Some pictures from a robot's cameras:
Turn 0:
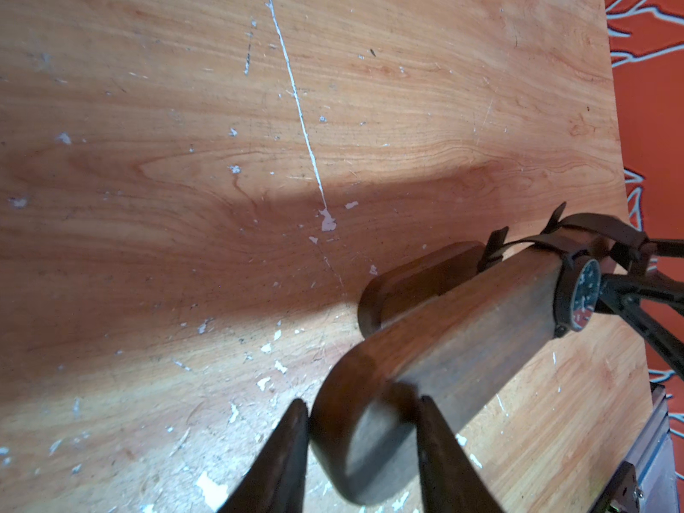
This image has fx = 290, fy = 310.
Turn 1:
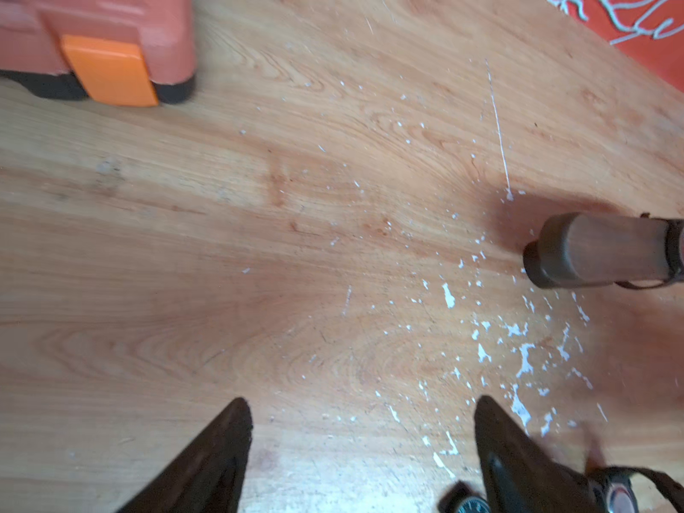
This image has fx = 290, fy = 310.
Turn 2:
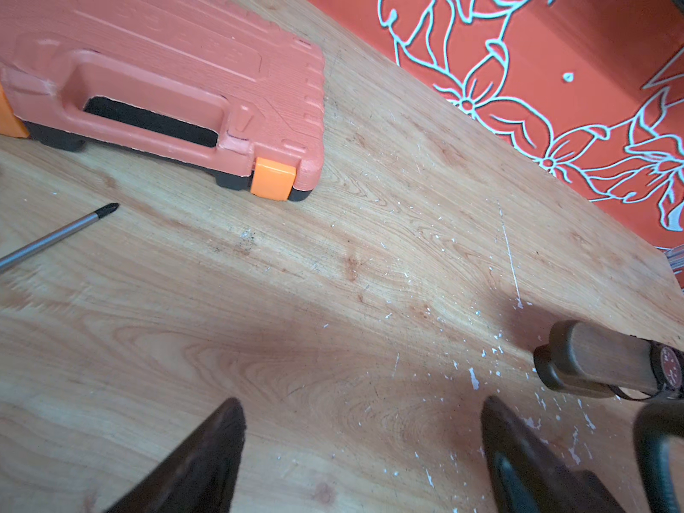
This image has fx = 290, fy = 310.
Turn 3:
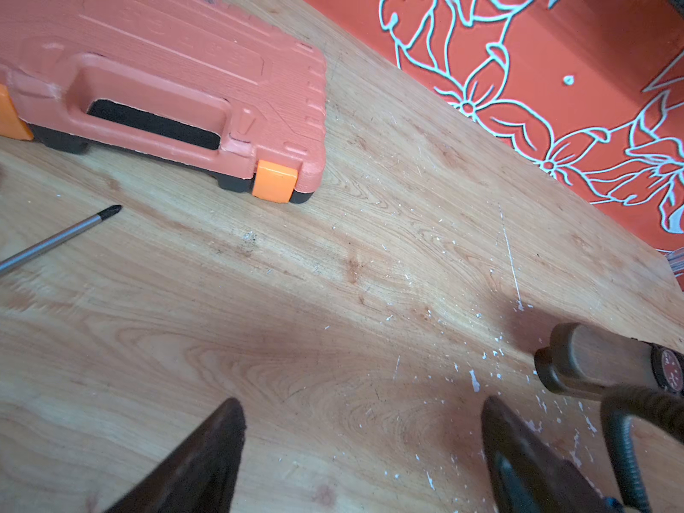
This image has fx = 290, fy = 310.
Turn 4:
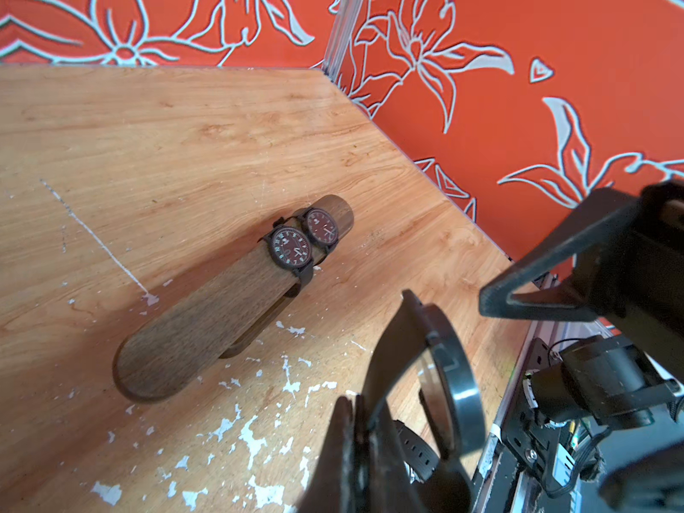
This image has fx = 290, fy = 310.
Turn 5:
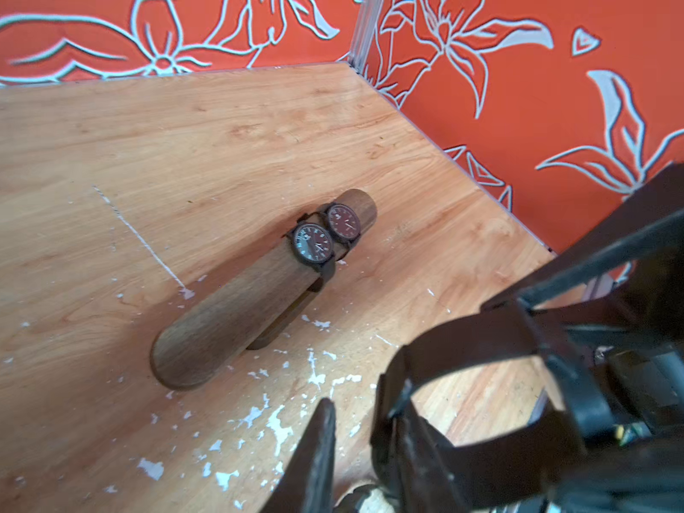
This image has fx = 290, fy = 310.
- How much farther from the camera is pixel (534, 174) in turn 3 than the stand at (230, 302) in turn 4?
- 314 millimeters
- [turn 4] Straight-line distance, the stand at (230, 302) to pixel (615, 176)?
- approximately 646 millimeters
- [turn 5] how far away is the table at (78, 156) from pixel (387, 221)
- approximately 404 millimeters
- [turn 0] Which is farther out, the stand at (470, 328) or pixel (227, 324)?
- pixel (227, 324)
